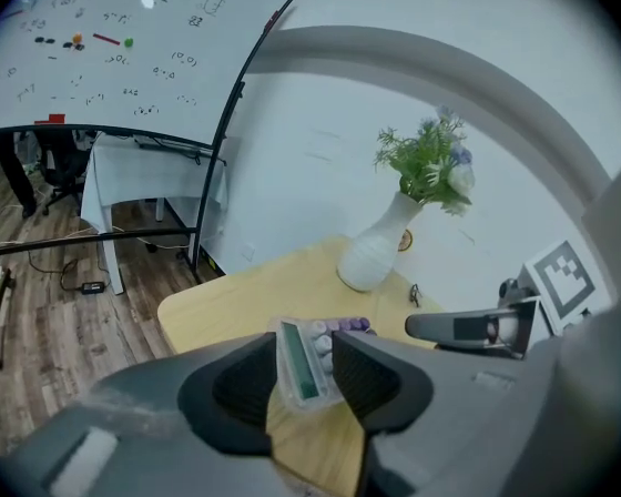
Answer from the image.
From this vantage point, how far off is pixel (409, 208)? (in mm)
About 253 millimetres.
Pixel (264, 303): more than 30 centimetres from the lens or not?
no
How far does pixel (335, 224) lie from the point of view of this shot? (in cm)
About 62.1 centimetres.
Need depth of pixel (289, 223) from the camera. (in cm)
I'd say 71.1 centimetres.
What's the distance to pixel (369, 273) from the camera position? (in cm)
28.9 centimetres, roughly.
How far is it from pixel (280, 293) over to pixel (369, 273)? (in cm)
Estimated: 16.1 centimetres.
